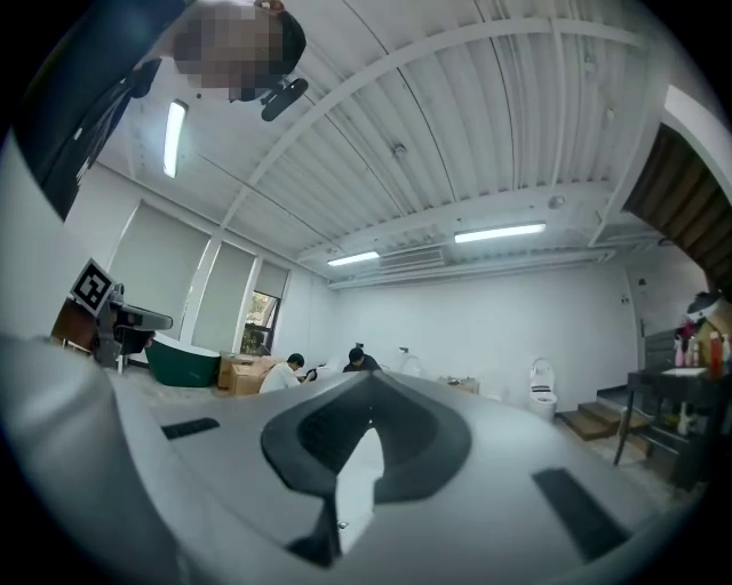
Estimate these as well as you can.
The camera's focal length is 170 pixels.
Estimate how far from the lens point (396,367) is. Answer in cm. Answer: 332.7 centimeters.
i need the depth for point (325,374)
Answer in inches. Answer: 134.1 inches.
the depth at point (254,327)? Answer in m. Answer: 3.264 meters.
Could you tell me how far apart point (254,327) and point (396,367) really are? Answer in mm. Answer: 3106 millimeters.
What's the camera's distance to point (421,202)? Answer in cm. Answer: 201.8 centimeters.
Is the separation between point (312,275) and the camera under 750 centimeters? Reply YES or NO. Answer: YES.
